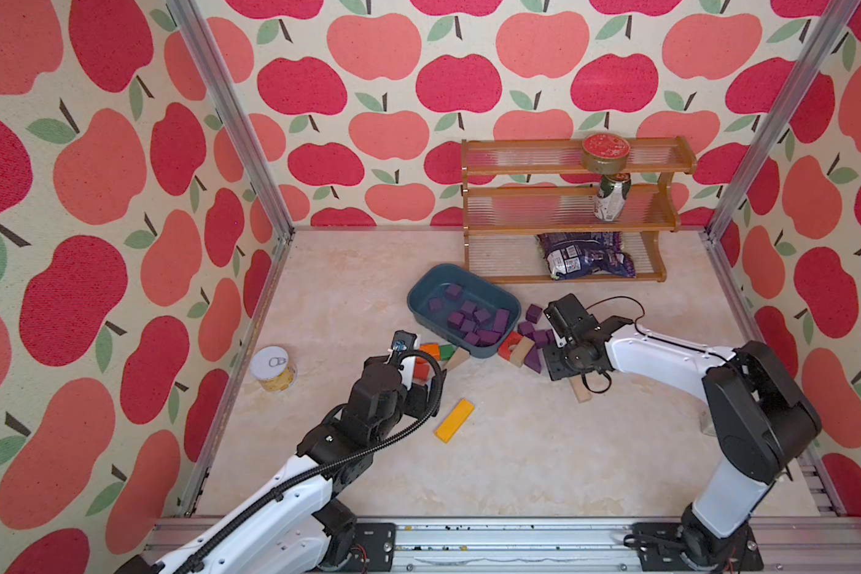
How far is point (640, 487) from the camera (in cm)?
82.3
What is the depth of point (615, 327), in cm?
68.9
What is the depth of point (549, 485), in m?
0.823
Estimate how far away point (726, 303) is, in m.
1.090
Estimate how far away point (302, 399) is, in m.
0.924
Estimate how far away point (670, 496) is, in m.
0.812
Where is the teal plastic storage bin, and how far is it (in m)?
(457, 306), 1.047 m
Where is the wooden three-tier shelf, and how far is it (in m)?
(535, 210), 1.217 m
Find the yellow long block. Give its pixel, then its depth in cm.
(457, 417), 89.6 cm
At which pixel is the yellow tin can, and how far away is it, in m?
(272, 367), 0.908 m
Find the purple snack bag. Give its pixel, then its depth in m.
(567, 254), 1.077 m
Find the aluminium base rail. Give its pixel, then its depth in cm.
(416, 568), 75.0 cm
